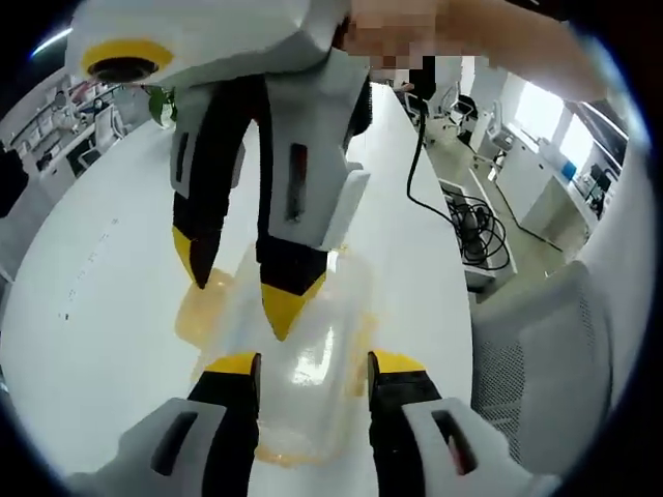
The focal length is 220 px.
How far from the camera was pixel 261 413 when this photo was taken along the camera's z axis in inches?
6.23

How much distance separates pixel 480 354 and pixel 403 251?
0.599ft

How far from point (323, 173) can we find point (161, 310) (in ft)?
0.86

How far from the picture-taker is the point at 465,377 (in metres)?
0.18

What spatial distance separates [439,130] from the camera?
109.91 inches

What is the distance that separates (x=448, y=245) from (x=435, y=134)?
329.0cm

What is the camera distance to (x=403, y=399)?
0.200 feet

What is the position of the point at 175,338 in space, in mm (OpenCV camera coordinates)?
(-168, 97, 190)

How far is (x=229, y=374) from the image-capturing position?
78mm

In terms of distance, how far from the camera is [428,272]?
0.27 m

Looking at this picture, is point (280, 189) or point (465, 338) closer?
point (280, 189)

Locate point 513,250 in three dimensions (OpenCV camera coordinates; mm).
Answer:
(1718, -12, 1461)

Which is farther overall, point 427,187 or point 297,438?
point 427,187

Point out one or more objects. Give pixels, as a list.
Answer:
- white table (98,259)
- clear plastic food container (300,357)

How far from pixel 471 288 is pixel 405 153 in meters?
0.35

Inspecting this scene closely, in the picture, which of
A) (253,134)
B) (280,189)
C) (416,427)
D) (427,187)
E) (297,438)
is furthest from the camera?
(253,134)

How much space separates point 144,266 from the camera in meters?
0.24

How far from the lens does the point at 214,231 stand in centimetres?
11.7
